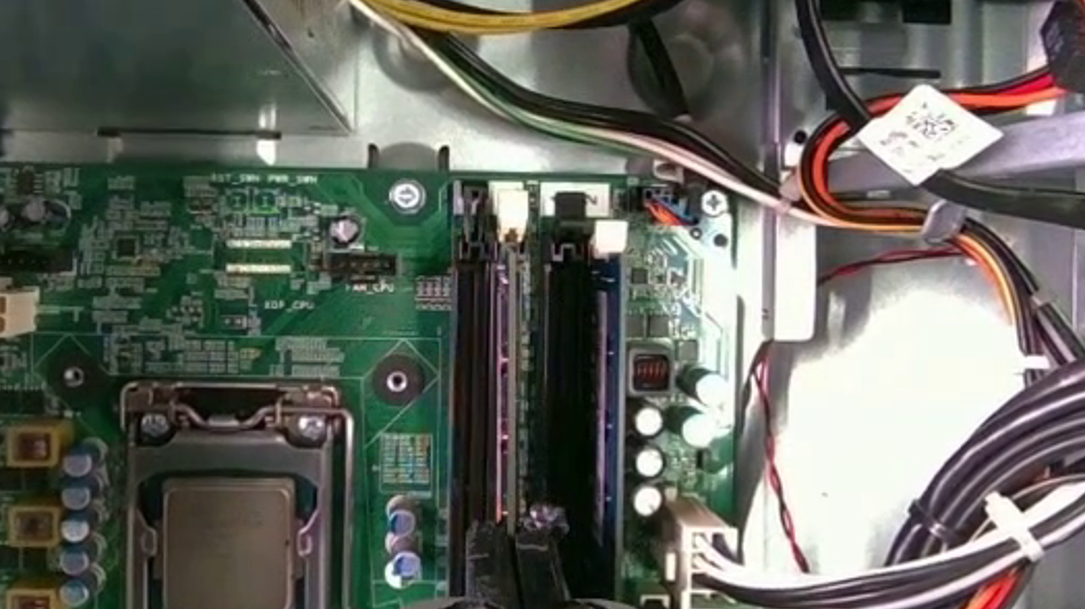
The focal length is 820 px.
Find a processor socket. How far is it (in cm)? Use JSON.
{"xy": [226, 525], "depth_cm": 18.6}
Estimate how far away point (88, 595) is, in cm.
18.6
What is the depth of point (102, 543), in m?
0.19
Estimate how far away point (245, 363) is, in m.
0.19
